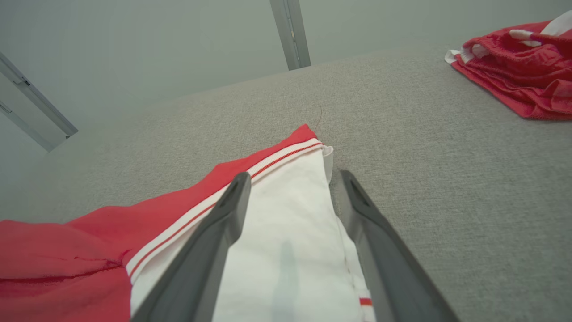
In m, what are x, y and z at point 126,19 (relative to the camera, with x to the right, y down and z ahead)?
(-0.482, -0.430, 0.641)

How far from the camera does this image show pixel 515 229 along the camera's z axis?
0.128 m

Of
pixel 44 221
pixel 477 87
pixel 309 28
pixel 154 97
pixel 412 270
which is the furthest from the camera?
pixel 154 97

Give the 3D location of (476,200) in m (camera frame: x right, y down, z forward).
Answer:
(0.130, 0.027, 0.146)

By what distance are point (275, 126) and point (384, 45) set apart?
57.2 centimetres

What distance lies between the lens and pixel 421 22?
594 millimetres

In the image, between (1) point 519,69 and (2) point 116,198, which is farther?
(2) point 116,198

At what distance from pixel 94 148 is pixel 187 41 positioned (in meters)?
0.461

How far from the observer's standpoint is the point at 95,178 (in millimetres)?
299

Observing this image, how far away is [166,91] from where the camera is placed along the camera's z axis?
80.1 centimetres

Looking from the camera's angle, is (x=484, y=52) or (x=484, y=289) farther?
(x=484, y=52)

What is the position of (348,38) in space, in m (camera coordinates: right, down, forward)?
(0.185, -0.362, 0.644)

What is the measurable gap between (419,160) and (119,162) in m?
0.374

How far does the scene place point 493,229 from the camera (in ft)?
0.434

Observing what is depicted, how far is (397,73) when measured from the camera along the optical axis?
284 mm

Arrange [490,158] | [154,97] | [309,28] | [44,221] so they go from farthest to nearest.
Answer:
1. [154,97]
2. [309,28]
3. [44,221]
4. [490,158]

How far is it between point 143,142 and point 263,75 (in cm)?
50.0

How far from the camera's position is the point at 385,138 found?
7.98 inches

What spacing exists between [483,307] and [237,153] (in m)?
0.225

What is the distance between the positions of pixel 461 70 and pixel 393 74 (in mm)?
73

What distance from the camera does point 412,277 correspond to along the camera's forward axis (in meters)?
0.059

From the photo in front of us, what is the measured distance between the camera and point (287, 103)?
29.6cm

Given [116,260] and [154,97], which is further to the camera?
[154,97]
